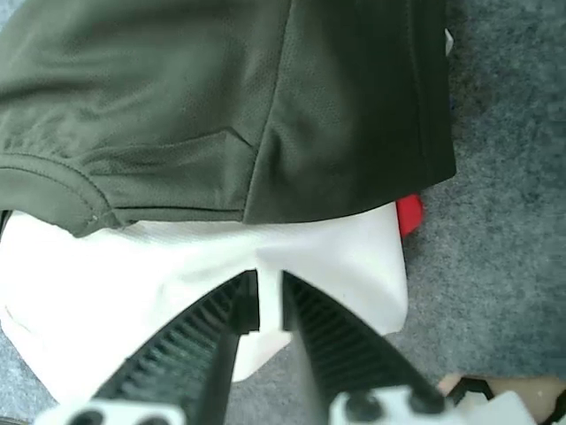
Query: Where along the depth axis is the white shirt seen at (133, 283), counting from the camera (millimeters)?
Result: 158 millimeters
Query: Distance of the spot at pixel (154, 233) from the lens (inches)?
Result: 6.1 inches
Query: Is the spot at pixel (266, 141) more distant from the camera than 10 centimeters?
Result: yes
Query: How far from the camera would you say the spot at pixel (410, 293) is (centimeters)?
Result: 23.4 centimeters
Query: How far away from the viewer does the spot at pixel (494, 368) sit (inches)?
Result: 9.0 inches
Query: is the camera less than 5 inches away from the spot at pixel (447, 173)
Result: no
